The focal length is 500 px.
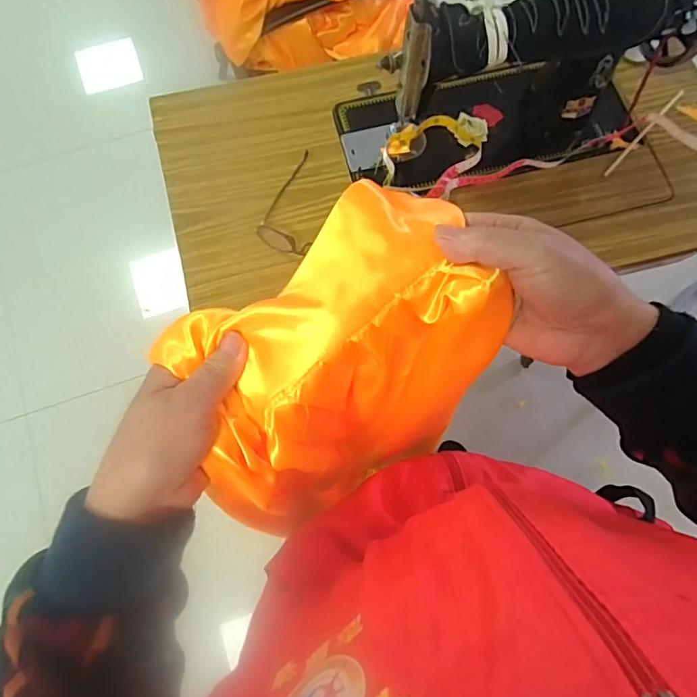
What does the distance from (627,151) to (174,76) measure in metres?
1.644

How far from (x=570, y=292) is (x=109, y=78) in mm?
1890

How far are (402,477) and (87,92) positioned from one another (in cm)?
177.2

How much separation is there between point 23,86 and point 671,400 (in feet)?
6.695

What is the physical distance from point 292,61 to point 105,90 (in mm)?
940

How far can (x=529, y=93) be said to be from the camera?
2.405ft

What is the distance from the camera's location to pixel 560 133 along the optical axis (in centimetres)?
74.4

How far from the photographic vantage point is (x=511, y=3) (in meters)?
0.564

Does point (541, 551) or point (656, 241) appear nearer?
point (541, 551)

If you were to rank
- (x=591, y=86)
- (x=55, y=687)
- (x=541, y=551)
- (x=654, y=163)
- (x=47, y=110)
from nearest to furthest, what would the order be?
(x=541, y=551) < (x=55, y=687) < (x=591, y=86) < (x=654, y=163) < (x=47, y=110)

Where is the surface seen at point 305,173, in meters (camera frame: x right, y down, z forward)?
(-0.060, -0.243, 0.696)

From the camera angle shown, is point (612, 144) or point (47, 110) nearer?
point (612, 144)

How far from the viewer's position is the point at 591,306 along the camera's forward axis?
26.2 centimetres

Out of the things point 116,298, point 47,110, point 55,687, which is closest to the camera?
point 55,687

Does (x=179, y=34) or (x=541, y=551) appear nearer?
(x=541, y=551)

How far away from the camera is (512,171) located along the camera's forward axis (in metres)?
0.692

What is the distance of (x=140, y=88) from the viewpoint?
170.3cm

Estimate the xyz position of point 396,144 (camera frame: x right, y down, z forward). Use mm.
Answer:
(67, -282, 698)

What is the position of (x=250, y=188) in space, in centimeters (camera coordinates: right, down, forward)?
(-13.3, -21.7, 68.2)

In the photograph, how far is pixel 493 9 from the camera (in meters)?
0.562

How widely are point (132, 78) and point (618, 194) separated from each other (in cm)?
165.7

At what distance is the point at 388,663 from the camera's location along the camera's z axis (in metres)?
0.183

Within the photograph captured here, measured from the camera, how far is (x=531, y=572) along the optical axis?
19.3 cm
